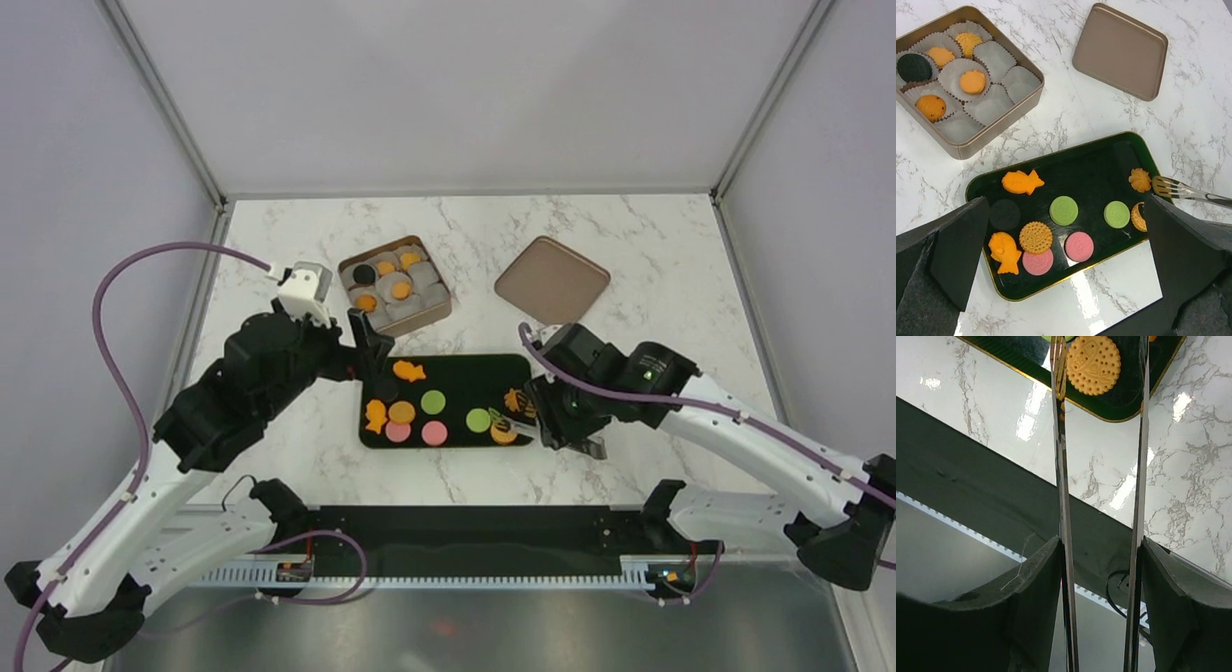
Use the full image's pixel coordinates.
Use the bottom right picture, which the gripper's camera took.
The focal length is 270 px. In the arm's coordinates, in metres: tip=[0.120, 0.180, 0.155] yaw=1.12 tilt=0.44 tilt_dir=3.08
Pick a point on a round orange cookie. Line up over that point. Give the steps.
Round orange cookie: pixel (1093, 364)
Going straight down, the gripper lands at: (1126, 460)
Error right in the picture ≈ -0.028 m
Error up in the picture ≈ 0.088 m
Picture right, in the arm's axes = (cos(yaw), sin(yaw)) = (cos(1.12), sin(1.12)) = (0.436, 0.900)
Picture up, in the arm's axes = (-sin(yaw), cos(yaw)) = (-0.900, 0.436)
Move = error right · picture right + error up · picture up = -0.028 · (0.436, 0.900) + 0.088 · (-0.900, 0.436) = (-0.091, 0.013) m
New position = tip + move = (0.120, 0.180) + (-0.091, 0.013) = (0.029, 0.193) m
Distance to move = √((-0.091)² + 0.013²) = 0.092 m
Lined up before the move (within 0.02 m)? 0.092 ≥ 0.02, so no
